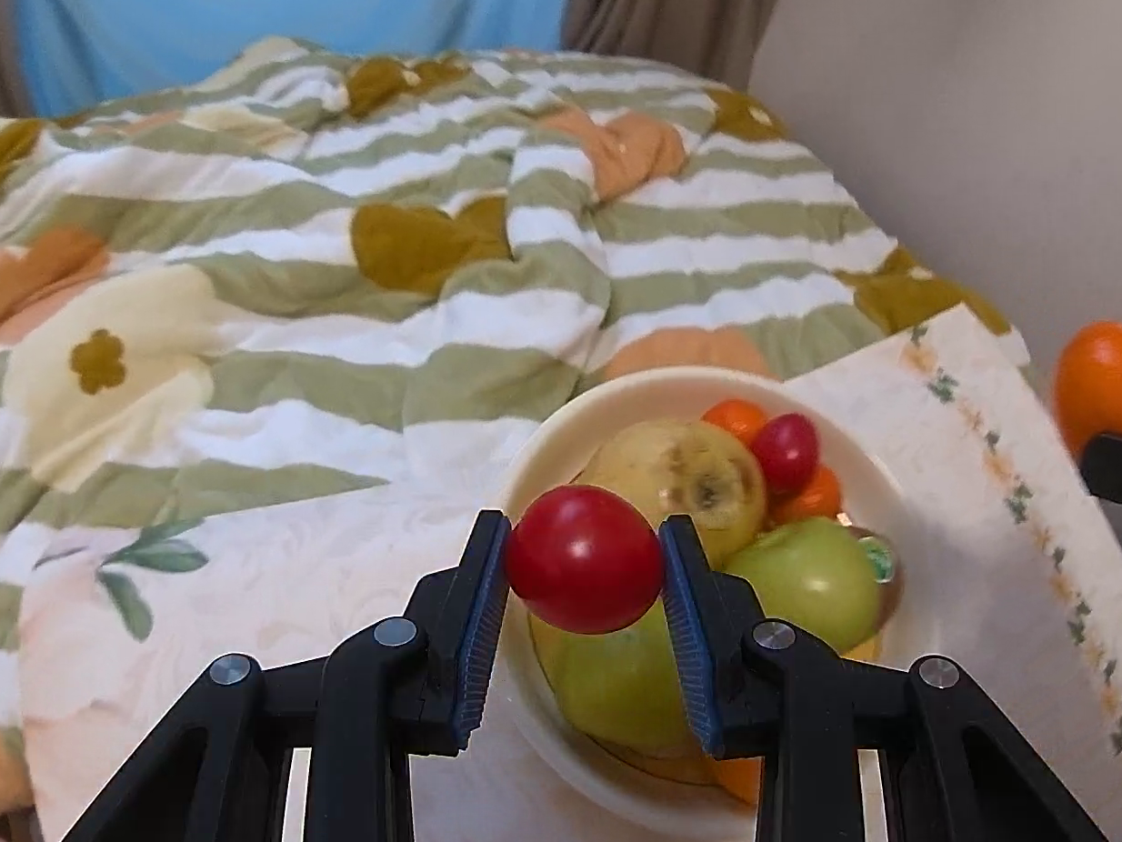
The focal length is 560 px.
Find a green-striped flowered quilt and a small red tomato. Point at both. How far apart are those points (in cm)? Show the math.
Green-striped flowered quilt: pixel (318, 210), depth ≈ 54.4 cm
Small red tomato: pixel (583, 557), depth ≈ 10.4 cm
Difference in the image plane ≈ 37.0 cm
Depth difference = 54.4 - 10.4 = 44.0 cm
Distance = √(difference in the image plane² + depth difference²) = √(37.0² + 44.0²) = 57.5 cm
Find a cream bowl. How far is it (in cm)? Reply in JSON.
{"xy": [541, 447], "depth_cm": 21.9}
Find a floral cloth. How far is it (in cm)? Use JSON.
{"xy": [227, 593], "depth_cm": 18.6}
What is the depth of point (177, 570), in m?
0.186
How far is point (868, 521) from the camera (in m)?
0.243
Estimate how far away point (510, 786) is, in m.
0.165
